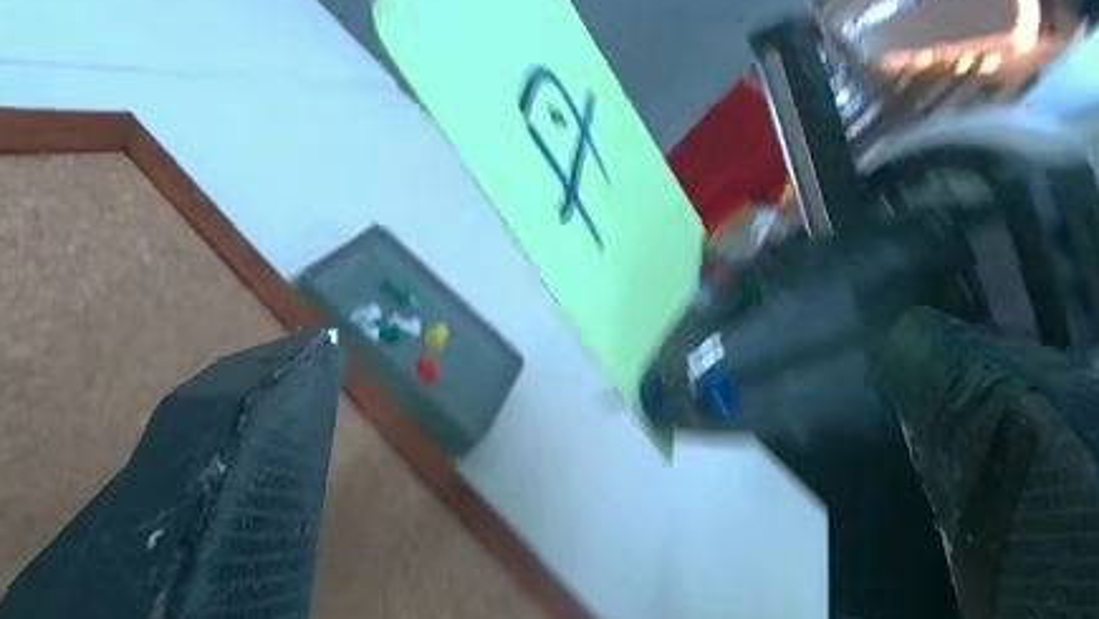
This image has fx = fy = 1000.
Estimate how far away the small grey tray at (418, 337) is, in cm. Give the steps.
Actual span ≈ 8.8 cm
Opposite edges: (334, 253), (496, 416)
Apparent span = √((496 - 334)² + (416 - 253)²) = 230 px
Distance from the camera = focal length · actual span / apparent span = 1000 · 8.8 / 230 = 38.3 cm
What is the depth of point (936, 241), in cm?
17.5
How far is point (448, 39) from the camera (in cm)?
13.5
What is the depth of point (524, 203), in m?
0.14
